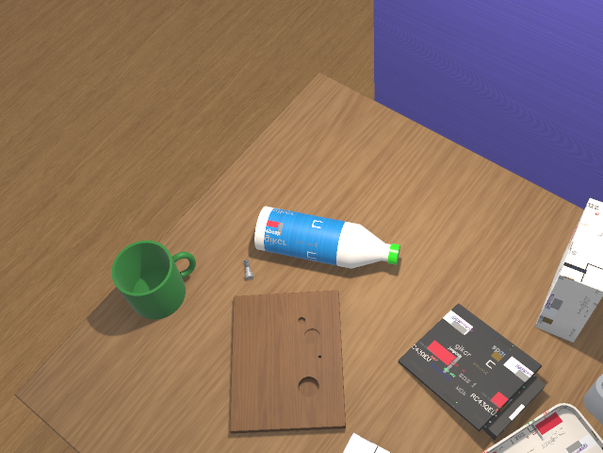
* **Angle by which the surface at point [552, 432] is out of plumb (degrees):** 90
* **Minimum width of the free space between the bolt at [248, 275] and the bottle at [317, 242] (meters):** 0.022
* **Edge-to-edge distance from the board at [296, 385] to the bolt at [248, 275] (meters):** 0.030
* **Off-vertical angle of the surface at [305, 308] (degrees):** 90
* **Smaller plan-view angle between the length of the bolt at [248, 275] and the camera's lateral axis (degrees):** 78
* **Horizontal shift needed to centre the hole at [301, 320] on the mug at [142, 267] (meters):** 0.230
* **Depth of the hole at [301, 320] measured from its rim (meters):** 0.007
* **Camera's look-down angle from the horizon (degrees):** 59
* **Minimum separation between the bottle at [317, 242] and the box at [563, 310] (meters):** 0.212
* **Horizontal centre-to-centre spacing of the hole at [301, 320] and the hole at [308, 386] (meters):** 0.099
